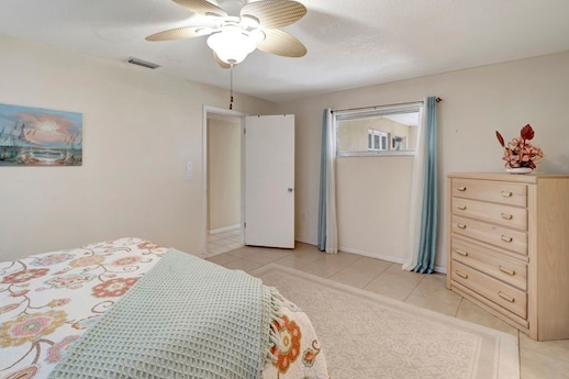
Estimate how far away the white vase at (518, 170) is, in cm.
235.5
